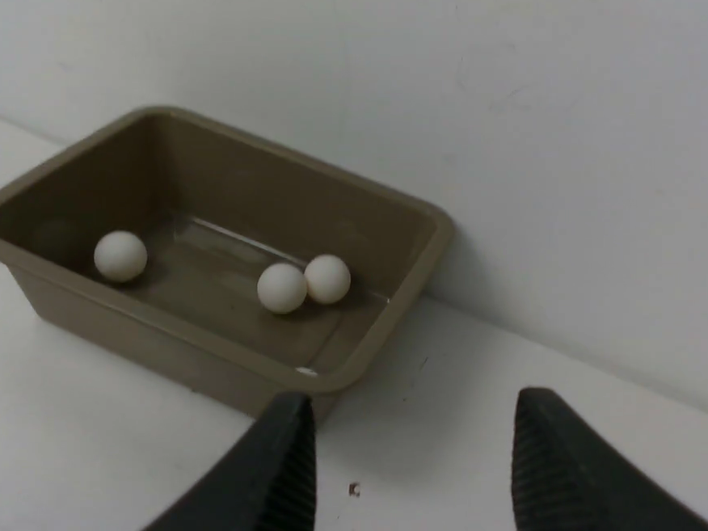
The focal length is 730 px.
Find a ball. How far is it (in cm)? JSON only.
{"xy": [120, 252], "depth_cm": 59.7}
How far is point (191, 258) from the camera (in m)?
0.655
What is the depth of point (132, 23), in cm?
64.1
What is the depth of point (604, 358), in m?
0.637
